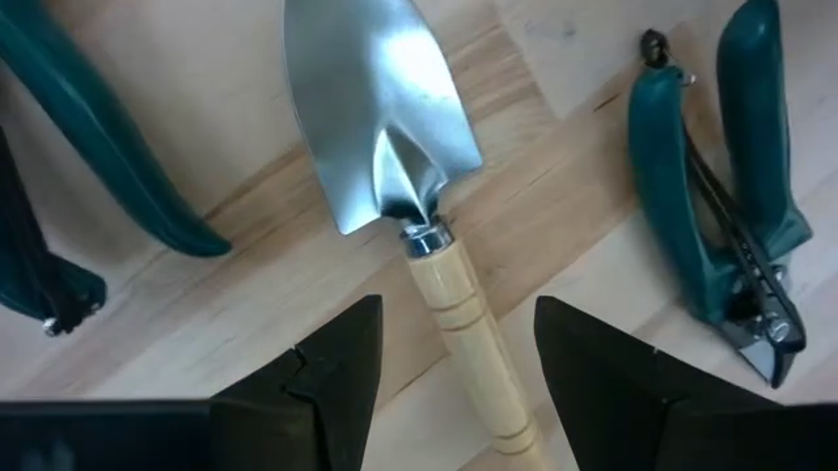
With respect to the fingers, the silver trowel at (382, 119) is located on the left.
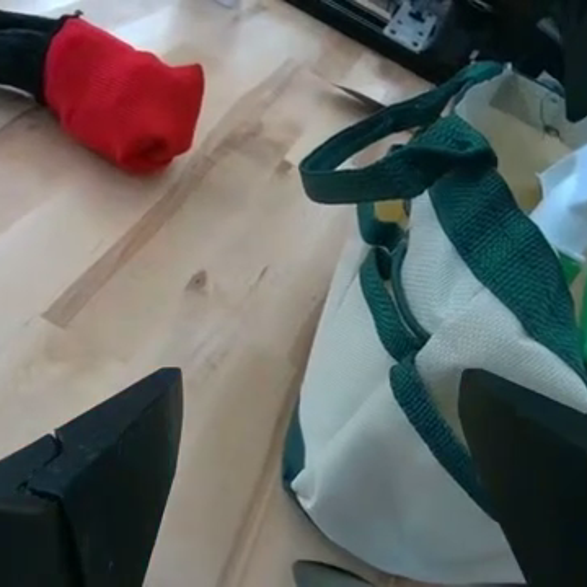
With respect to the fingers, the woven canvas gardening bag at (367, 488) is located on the right.
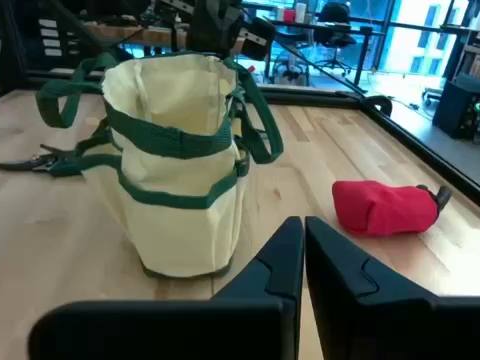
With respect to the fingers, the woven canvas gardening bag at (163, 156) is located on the left.
